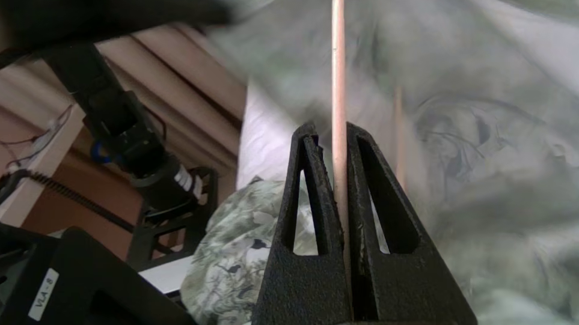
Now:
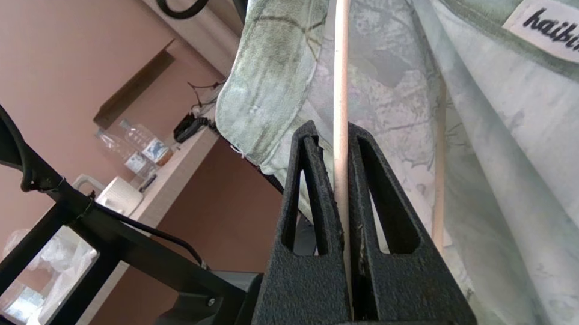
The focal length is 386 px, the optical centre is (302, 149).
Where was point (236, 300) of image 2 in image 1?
[50, 244]
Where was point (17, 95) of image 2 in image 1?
out of view
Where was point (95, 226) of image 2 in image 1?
out of view
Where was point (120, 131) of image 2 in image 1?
out of view
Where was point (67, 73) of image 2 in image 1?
out of view
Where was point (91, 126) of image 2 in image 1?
out of view
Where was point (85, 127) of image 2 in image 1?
out of view
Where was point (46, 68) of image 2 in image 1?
out of view
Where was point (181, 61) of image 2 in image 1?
out of view
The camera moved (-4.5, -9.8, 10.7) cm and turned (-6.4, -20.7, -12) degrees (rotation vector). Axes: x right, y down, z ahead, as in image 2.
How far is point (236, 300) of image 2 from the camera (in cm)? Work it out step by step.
In image 1: (50, 244)
Lens distortion: small
With the camera's turn undone = (50, 244) rotated by (6.4, 20.7, 12) degrees = (211, 156)
Disparity in y = 156 - 300 = -144 px
Pixels from centre = 156 - 149 = 7 px
Depth = (focal length × move down - pixels from centre × move ahead) / disparity = (386 × (-9.8) - 7 × 10.7) / (-144) = (-3782.8 - 74.9) / (-144) = -3857.7 / (-144) = 26.8 cm
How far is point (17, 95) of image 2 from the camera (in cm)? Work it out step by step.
In image 1: out of view, so can't triangulate
Depth ≈ 117.5 cm
